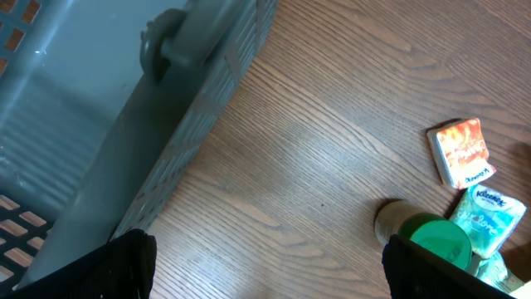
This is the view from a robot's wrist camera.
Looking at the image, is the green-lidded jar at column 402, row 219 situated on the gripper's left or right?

Right, no doubt.

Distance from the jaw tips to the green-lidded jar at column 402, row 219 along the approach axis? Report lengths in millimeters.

Close to 160 mm.

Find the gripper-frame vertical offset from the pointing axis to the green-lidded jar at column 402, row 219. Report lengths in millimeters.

Move 125 mm down.

